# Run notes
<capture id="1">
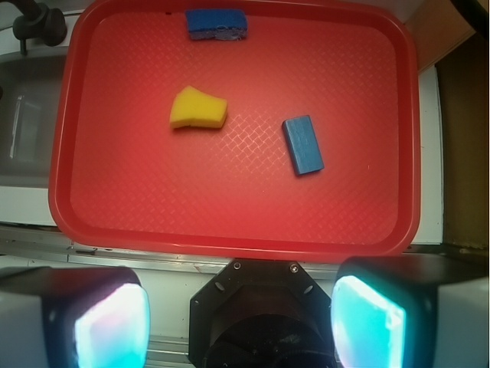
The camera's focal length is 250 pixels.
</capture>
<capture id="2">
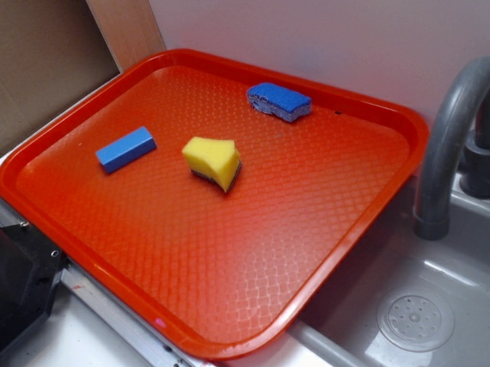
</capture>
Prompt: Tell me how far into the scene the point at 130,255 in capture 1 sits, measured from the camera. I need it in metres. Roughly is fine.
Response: 0.28

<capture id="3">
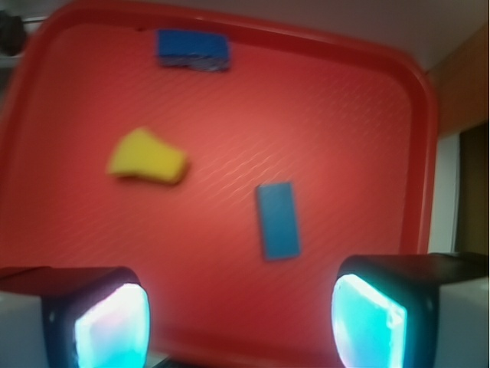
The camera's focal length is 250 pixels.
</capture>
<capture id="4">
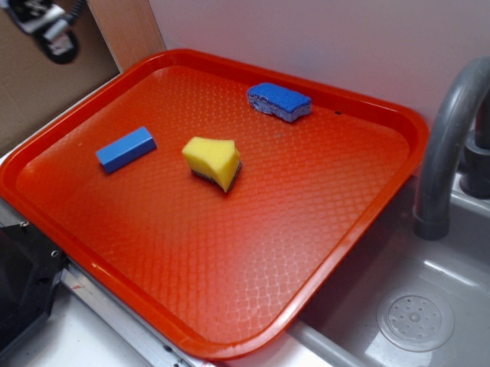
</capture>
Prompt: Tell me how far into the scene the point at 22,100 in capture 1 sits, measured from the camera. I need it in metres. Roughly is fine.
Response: 0.30

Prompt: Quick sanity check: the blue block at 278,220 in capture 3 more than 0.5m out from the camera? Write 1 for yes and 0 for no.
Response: 0

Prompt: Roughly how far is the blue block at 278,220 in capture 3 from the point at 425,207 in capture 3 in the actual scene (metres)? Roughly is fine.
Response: 0.13

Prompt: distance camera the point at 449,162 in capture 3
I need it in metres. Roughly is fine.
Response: 0.23

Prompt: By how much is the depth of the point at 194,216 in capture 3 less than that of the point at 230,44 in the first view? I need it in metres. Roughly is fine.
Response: 0.07

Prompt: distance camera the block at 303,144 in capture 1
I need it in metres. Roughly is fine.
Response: 0.27

